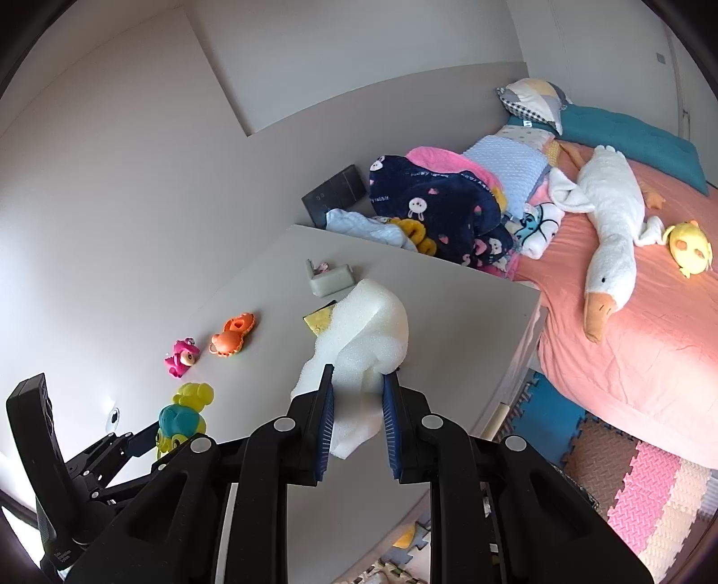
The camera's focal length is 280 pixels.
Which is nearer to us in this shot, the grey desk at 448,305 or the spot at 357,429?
That would be the spot at 357,429.
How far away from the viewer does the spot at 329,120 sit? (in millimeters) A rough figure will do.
About 528 millimetres from the camera.
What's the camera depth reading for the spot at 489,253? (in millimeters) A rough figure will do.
About 499 millimetres from the camera.
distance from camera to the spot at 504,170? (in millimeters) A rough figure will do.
667 millimetres.
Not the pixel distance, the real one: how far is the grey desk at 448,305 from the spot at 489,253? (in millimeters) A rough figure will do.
Approximately 280 millimetres.
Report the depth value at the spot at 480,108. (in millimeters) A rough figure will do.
The camera is 961 millimetres from the spot at 480,108.
